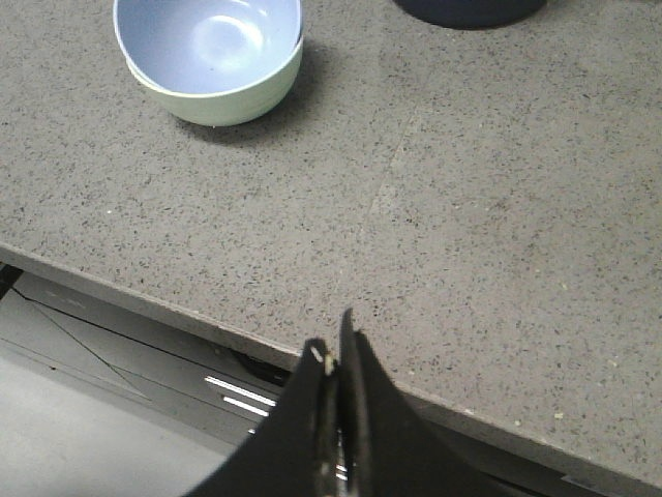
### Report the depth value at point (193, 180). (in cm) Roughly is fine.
38

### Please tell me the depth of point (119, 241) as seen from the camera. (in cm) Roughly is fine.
35

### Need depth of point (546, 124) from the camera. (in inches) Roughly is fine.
15

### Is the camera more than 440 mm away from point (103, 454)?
yep

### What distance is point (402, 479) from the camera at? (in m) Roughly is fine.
0.06

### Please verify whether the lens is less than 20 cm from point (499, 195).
nope

